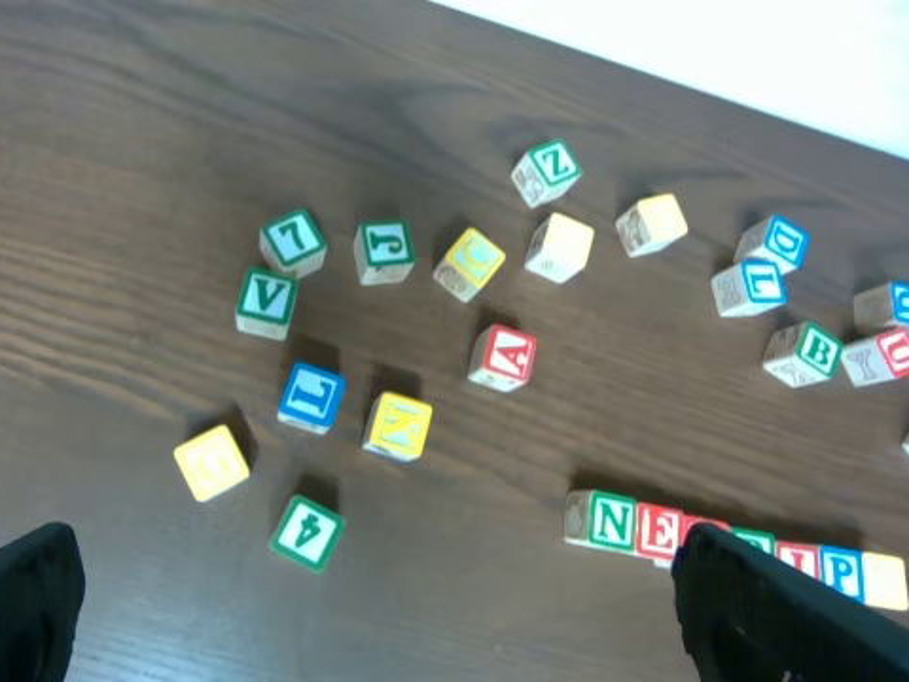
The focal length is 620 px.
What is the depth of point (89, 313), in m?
0.361
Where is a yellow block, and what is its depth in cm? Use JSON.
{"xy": [476, 256], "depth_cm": 38.0}
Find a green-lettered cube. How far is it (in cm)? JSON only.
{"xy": [307, 531], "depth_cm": 32.1}
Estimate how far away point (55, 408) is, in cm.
34.3
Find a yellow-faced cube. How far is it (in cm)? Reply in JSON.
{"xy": [211, 463], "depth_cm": 32.2}
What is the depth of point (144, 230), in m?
0.380
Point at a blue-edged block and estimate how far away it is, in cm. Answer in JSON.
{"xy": [313, 396], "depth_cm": 34.0}
